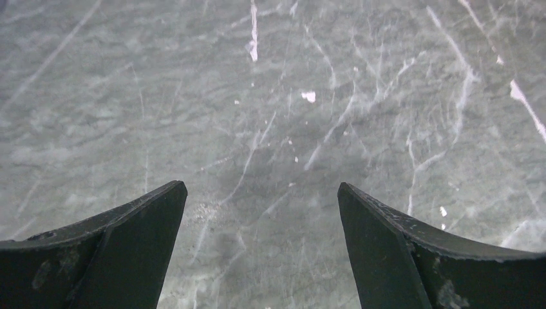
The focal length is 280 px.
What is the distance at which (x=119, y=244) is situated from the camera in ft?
0.29

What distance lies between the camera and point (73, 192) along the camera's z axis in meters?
0.21

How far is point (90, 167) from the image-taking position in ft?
0.72

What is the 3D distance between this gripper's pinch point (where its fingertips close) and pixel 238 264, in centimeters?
6.6

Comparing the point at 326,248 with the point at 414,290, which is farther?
the point at 326,248

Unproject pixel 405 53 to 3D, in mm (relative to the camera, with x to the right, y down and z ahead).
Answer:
(126, -97, 261)

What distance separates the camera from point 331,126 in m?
0.23

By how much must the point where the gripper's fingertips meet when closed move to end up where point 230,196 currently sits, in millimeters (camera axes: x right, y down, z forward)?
(-25, 12, 56)

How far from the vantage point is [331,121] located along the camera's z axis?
230 millimetres

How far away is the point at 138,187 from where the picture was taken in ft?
0.69

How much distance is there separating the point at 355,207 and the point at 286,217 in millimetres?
84

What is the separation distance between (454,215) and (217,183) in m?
0.17

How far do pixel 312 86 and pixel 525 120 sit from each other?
0.17 meters

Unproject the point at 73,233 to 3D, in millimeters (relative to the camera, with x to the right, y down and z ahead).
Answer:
(-58, 22, 80)

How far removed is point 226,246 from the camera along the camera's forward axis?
0.19 meters

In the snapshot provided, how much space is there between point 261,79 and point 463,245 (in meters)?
0.21

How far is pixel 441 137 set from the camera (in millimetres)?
220

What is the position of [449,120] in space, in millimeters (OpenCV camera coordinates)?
(145, -30, 226)

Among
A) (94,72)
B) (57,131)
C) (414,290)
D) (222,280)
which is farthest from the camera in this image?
(94,72)

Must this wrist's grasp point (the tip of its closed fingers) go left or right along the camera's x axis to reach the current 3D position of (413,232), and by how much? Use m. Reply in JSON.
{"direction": "right", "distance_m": 0.048}

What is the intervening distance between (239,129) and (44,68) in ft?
0.69

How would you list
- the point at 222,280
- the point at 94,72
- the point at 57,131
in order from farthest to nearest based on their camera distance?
the point at 94,72
the point at 57,131
the point at 222,280

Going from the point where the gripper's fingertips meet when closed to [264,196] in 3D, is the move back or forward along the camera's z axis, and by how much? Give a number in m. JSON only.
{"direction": "forward", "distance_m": 0.055}

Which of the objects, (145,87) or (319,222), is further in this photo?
(145,87)

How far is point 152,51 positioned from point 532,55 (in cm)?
35.9

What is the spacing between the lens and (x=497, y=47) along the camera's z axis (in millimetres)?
259

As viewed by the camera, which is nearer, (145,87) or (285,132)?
(285,132)
